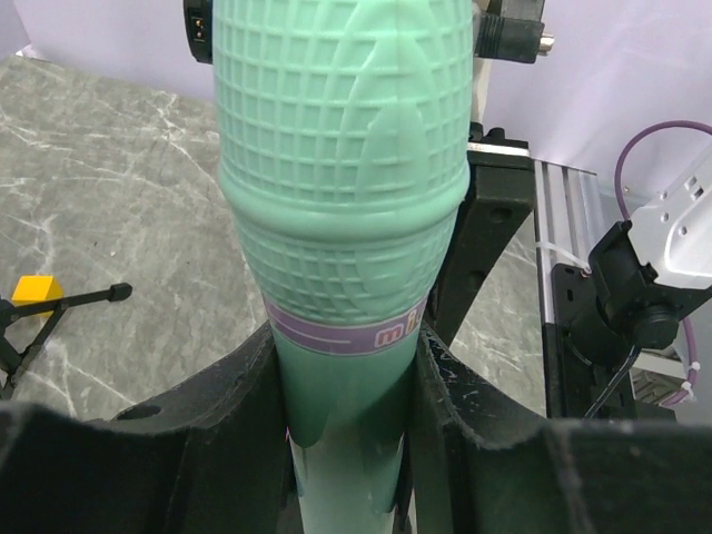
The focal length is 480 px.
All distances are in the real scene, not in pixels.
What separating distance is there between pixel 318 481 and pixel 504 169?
0.112m

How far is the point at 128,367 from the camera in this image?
404mm

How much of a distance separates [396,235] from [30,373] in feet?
1.381

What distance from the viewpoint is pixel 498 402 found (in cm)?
8.3

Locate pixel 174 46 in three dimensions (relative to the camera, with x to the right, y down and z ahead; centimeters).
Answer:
(-23.5, -28.6, 63.0)

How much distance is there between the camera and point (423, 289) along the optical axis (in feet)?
0.302

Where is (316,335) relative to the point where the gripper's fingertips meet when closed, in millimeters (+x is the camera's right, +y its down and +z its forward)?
(-7, -5, -56)

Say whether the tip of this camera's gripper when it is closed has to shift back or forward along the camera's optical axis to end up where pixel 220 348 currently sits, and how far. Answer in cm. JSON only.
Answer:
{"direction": "forward", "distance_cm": 27.7}

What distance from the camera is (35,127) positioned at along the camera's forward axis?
1.839 ft

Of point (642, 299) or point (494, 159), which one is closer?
point (494, 159)

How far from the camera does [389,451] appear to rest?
129 millimetres

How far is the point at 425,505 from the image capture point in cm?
9.0

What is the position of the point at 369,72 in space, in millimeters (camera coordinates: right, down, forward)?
(2, -26, 63)

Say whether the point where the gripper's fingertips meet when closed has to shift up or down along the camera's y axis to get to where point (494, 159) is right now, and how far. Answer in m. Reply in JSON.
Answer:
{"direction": "up", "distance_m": 0.054}

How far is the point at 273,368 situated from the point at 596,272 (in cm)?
37.6

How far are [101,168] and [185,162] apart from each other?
3.43 inches

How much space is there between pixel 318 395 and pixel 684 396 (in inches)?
19.38

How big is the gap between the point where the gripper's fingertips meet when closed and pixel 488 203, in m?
0.058

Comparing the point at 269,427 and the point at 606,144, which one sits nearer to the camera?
the point at 269,427

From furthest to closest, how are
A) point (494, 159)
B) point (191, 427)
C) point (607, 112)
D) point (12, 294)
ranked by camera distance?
1. point (607, 112)
2. point (12, 294)
3. point (494, 159)
4. point (191, 427)

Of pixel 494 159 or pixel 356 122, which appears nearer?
pixel 356 122

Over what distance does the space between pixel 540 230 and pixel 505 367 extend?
20.4 cm

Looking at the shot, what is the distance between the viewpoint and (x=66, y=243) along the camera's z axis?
0.470m

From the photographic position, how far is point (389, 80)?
64mm

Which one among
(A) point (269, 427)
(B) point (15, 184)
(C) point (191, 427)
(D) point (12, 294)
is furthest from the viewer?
(B) point (15, 184)

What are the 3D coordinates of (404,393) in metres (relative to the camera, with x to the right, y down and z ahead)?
(0.012, 0.030, 0.116)

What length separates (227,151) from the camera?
3.06 inches
